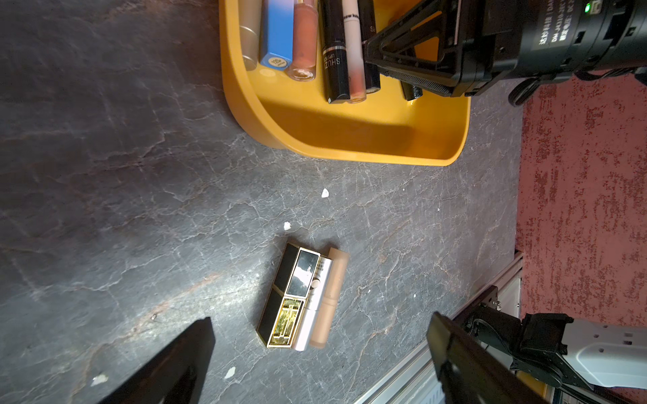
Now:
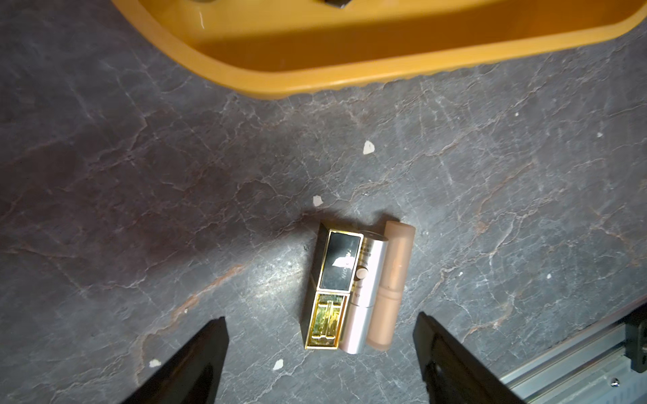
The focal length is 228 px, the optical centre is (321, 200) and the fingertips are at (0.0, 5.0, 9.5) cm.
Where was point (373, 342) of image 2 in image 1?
[315, 342]
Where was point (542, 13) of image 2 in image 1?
[416, 141]
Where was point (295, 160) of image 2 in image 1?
[276, 192]
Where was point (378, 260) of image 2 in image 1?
[326, 274]
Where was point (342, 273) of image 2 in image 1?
[303, 282]
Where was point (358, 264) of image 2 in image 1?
[313, 276]
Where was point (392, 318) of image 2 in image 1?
[329, 322]
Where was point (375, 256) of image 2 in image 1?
[325, 271]
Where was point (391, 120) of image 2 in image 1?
[340, 178]
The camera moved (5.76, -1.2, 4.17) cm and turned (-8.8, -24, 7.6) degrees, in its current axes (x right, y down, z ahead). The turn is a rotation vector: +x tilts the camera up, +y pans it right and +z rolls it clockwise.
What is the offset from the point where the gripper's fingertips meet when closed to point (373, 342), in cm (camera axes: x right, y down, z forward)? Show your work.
Same point in image 1: (315, 342)
Lens distortion: small
With the camera's turn undone = (315, 342) rotated by (8.8, 24, -7.6) degrees = (429, 301)
Shift in x = 429 - 373 = 56 px
Pixels from centre = 429 - 321 = 108 px
Depth = (focal length × move right - pixels from centre × move ahead) / shift = (228 × 5.76 - 108 × 4.17) / 56 = (1313.28 - 450.36) / 56 = 862.92 / 56 = 15.4 cm
Right of the camera ≈ 3.6 cm
Down from the camera ≈ 9.0 cm
From the fingertips = (right, down, depth) - fingertips = (3.6, 9.0, 15.4) - (0.0, 5.0, 9.5) = (3.6, 4.0, 5.9) cm
Would closing now pinch that exact spot? no
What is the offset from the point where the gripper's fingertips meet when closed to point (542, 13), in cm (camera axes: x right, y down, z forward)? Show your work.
Same point in image 1: (416, 141)
Lens distortion: small, but non-square pixels can throw off triangulation
Depth by eye ≈ 15.0 cm
Right of the camera ≈ 14.7 cm
Down from the camera ≈ -11.6 cm
From the fingertips = (right, down, depth) - fingertips = (14.7, -11.6, 15.0) - (0.0, 5.0, 9.5) = (14.7, -16.6, 5.5) cm
Would closing now pinch that exact spot? no
